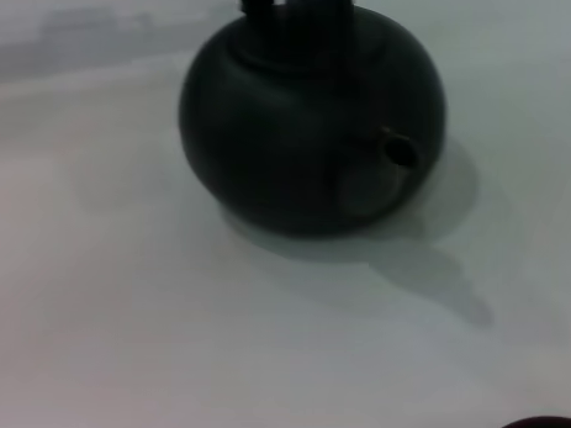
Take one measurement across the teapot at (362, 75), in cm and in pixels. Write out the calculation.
Physical size ≈ 11.3 cm
Opposite edges: (217, 32), (444, 100)
Size in pixels = sqrt((444 - 217)^2 + (100 - 32)^2) = 237 px
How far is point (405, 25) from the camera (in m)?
0.55
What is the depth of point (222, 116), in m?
0.33
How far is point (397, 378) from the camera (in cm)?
29.8
